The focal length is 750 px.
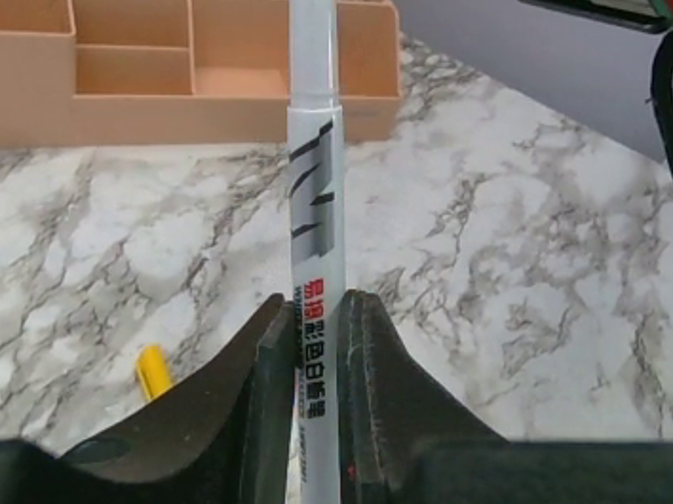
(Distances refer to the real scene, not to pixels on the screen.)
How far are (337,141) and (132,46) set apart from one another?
0.41 meters

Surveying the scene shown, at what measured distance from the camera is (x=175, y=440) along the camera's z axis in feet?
0.26

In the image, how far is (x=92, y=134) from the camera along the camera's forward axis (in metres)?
0.51

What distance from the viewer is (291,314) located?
0.442 ft

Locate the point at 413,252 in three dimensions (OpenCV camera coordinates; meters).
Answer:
(0.054, 0.000, 0.519)

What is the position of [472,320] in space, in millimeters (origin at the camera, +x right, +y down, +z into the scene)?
(89, 44, 486)

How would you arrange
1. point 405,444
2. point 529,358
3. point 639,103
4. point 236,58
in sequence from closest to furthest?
point 405,444
point 529,358
point 236,58
point 639,103

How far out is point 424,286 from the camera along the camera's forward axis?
497 mm

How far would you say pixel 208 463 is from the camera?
6.9 cm

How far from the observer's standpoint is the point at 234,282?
0.46 m

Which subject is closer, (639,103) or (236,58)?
(236,58)

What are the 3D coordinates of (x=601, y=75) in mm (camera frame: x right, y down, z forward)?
(250, -166, 687)

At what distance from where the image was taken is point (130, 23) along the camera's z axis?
52.4 centimetres

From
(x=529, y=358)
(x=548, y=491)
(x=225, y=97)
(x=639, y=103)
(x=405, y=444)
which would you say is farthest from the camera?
(x=639, y=103)

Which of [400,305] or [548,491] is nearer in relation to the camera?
[548,491]

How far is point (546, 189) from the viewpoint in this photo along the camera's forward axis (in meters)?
0.61

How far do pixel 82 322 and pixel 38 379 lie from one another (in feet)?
0.14

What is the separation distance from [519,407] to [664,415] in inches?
3.93

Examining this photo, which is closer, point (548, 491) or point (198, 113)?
point (548, 491)

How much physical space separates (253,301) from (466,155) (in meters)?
0.25

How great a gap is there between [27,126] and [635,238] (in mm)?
459

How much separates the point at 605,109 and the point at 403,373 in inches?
26.33

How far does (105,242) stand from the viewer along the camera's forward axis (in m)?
0.46
